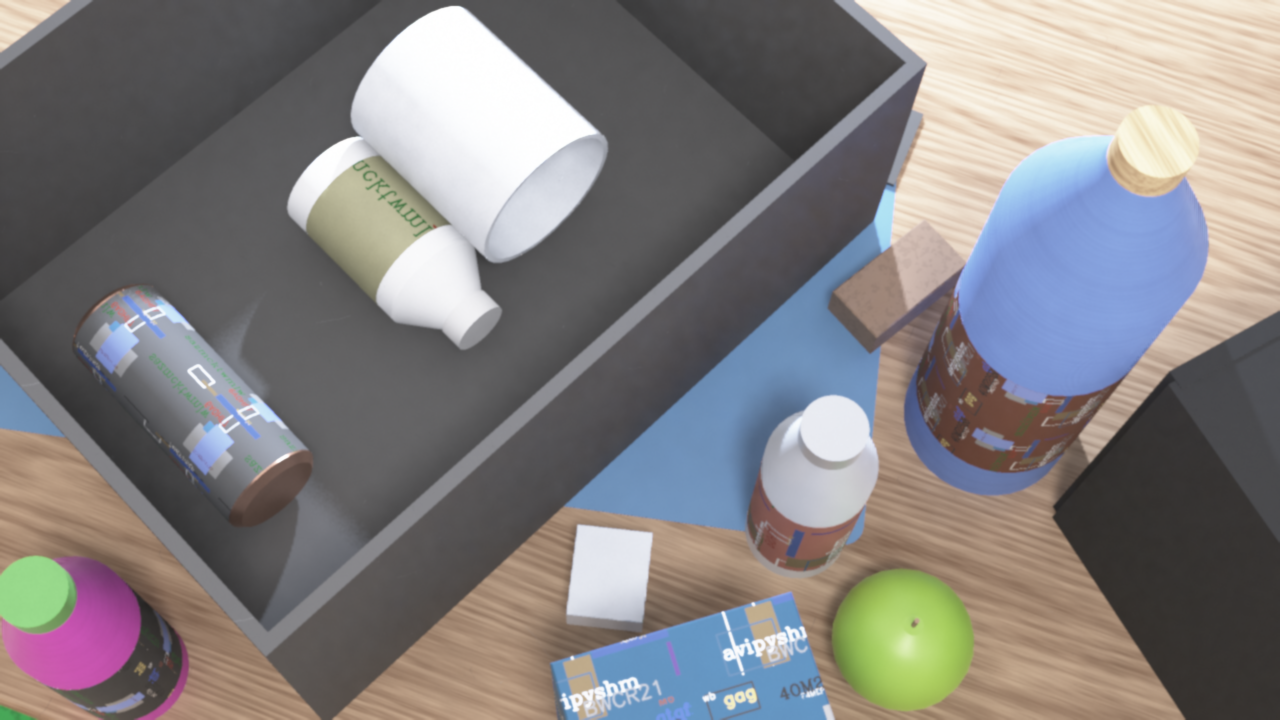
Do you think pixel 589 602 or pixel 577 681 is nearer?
pixel 577 681

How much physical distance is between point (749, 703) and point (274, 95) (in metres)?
0.48

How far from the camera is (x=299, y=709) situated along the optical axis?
0.88 m

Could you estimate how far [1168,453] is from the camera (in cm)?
76.2

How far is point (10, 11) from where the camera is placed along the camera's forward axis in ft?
3.33

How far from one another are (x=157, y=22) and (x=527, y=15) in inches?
9.01

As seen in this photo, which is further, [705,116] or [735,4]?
[705,116]

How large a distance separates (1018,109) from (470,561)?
16.27 inches

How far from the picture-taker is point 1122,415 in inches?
37.09

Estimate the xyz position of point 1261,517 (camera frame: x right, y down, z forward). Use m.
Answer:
(0.252, 0.064, 0.713)

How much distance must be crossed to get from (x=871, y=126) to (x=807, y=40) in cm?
7.6

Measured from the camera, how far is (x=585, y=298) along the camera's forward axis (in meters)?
0.96

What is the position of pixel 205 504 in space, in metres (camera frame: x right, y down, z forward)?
(-0.225, 0.075, 0.910)

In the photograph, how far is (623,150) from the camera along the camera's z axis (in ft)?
3.24

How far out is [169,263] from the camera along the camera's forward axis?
958mm

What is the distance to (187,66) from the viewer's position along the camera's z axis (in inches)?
36.22

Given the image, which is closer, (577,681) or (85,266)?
(577,681)

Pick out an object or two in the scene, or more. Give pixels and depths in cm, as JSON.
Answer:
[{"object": "mug", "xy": [477, 133], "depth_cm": 87.1}, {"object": "bottle", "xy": [811, 488], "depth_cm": 78.6}]
